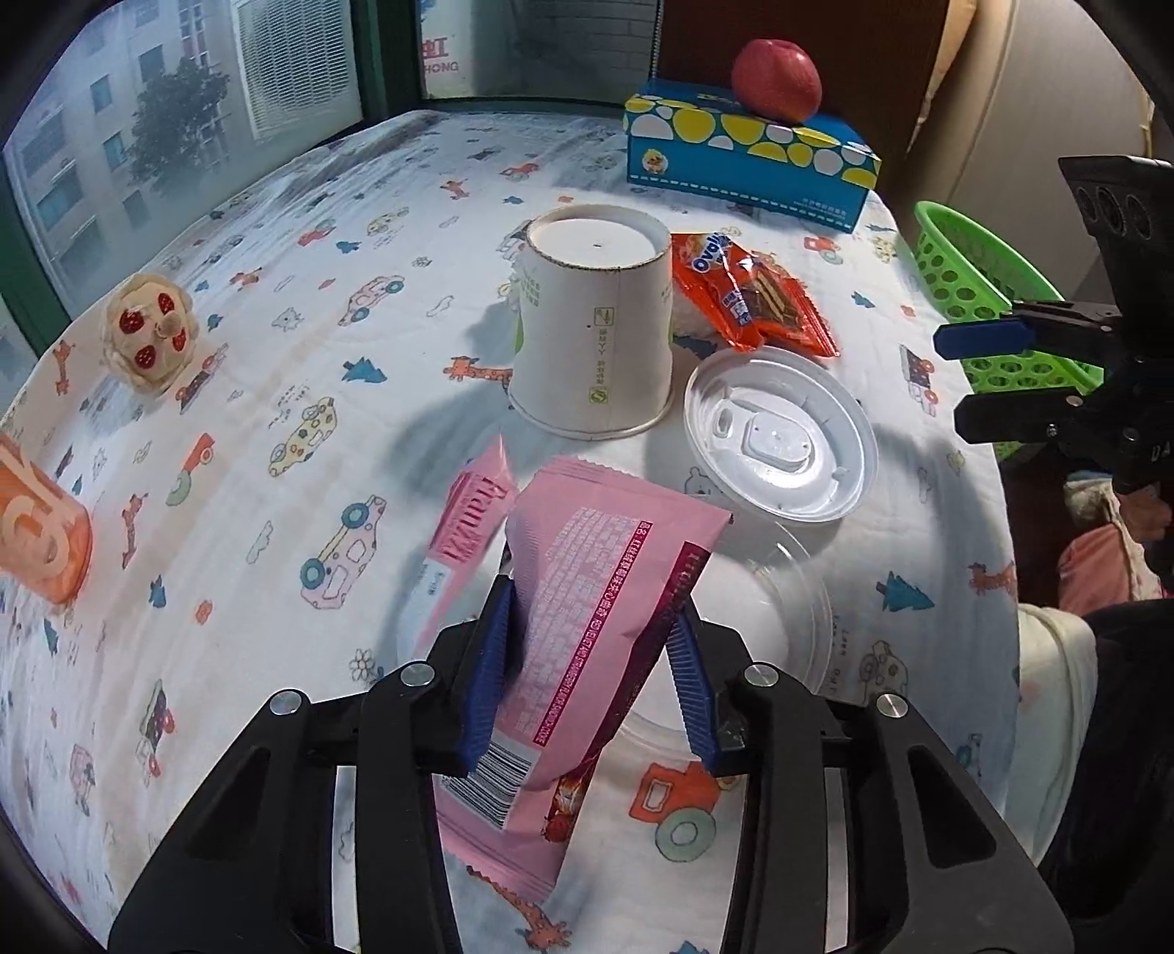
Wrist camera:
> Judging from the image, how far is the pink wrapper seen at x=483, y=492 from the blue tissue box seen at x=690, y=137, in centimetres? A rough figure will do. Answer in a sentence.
The pink wrapper seen at x=483, y=492 and the blue tissue box seen at x=690, y=137 sit about 34 centimetres from each other.
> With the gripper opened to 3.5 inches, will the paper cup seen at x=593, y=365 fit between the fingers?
yes
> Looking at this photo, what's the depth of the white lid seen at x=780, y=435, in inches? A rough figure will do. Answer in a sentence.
Seen from the camera, the white lid seen at x=780, y=435 lies at a depth of 8 inches.
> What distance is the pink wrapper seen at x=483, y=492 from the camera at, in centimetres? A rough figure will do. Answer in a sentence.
From the viewpoint of this photo, the pink wrapper seen at x=483, y=492 is 14 centimetres away.
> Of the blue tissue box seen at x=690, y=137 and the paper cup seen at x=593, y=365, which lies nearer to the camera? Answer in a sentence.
Of the blue tissue box seen at x=690, y=137 and the paper cup seen at x=593, y=365, nearest the camera position is the paper cup.
